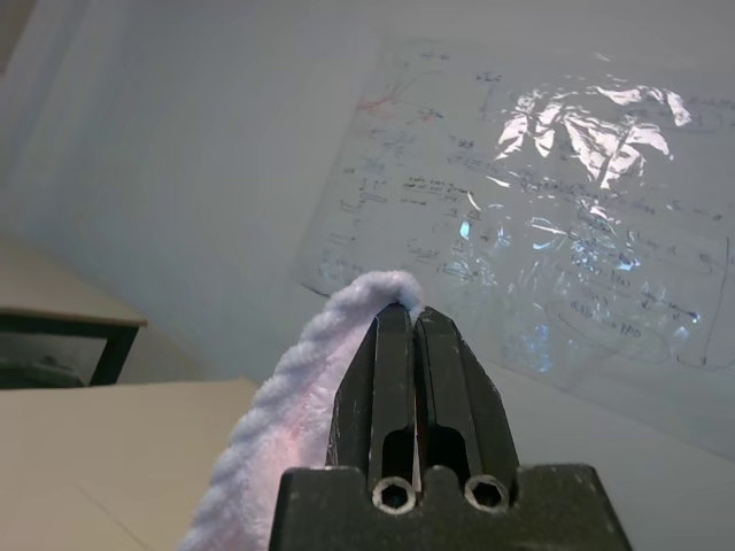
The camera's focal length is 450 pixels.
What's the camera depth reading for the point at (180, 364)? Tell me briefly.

1.56 m from the camera.

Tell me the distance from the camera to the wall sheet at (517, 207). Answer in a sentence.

It's 1.16 m away.

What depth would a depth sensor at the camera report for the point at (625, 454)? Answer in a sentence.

That's 0.99 m.

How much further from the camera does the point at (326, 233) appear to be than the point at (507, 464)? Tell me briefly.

1.31 m more distance.

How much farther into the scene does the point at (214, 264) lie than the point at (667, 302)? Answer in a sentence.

Depth difference is 0.55 m.

